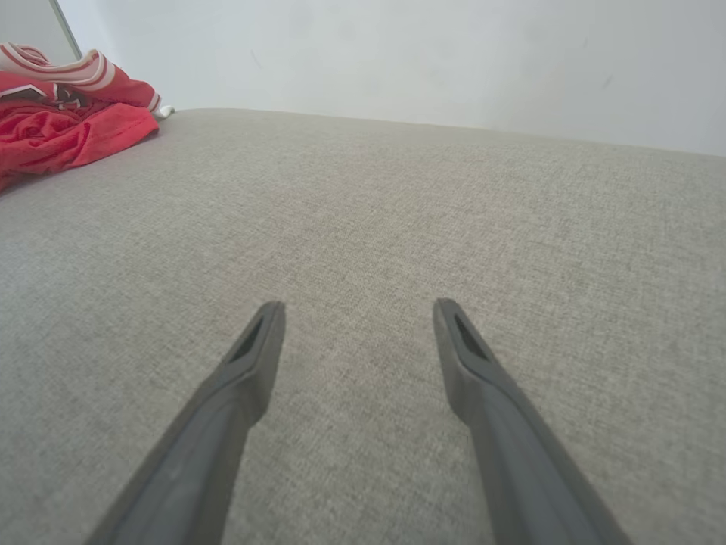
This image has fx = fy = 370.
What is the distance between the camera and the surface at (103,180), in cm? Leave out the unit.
26.9

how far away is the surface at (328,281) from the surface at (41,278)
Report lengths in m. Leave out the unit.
0.150

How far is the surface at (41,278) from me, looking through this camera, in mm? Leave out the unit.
181

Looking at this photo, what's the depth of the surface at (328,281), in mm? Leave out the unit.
142

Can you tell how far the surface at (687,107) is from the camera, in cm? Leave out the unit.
36.6

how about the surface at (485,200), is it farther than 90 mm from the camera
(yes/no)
yes

